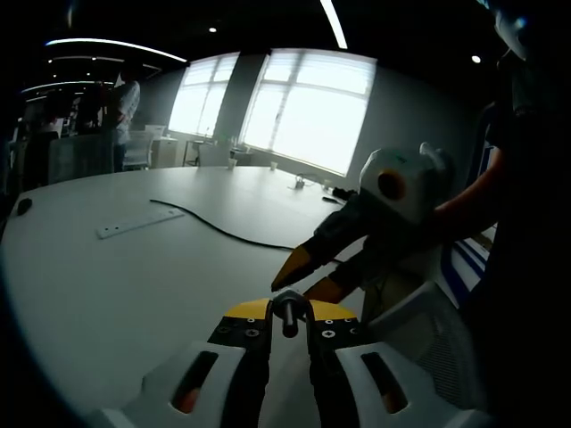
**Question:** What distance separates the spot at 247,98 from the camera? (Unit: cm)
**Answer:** around 268.1 cm

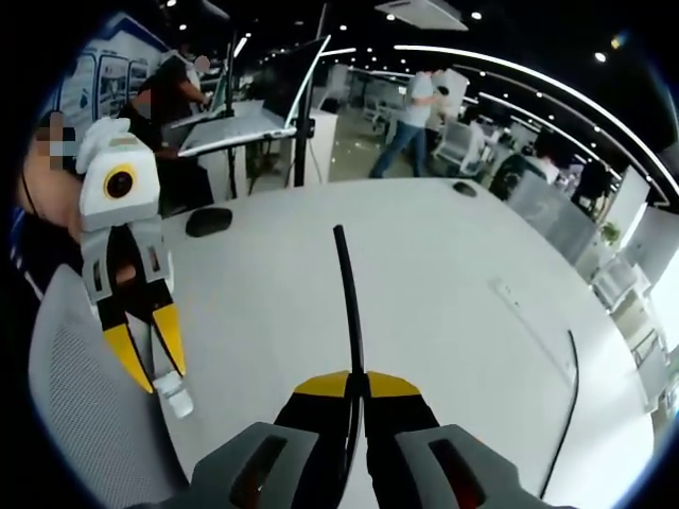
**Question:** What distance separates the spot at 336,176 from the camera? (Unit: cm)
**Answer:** around 234.1 cm

